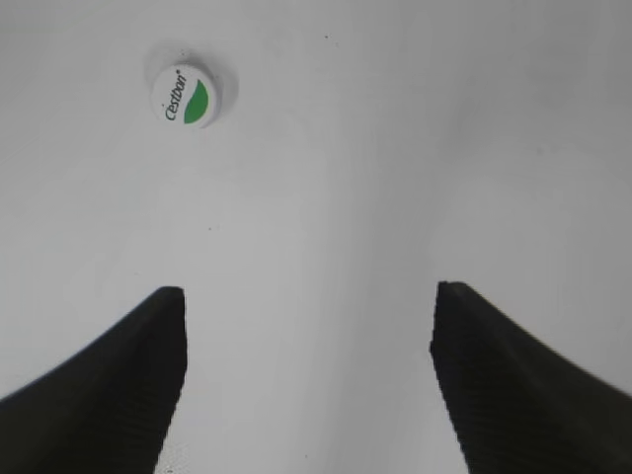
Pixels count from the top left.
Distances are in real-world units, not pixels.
The distance of the spot at (41, 164) from the spot at (219, 358) is about 0.137 metres.
Between the spot at (219, 358) and the spot at (56, 98), the nearer to the camera turns out to be the spot at (56, 98).
The range from the camera to the spot at (233, 82) is 0.231 metres.
A string stretched from the spot at (8, 282) to the spot at (56, 98) would measure 0.102 metres.
In this image, the depth of the spot at (8, 282) is roughly 0.256 metres.
In this image, the depth of the spot at (41, 164) is roughly 0.239 metres.
